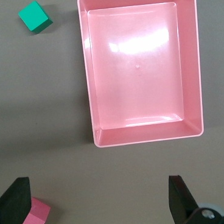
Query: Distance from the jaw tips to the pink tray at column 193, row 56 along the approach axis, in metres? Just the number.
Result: 0.361
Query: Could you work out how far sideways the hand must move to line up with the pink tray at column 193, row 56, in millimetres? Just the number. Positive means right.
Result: 186
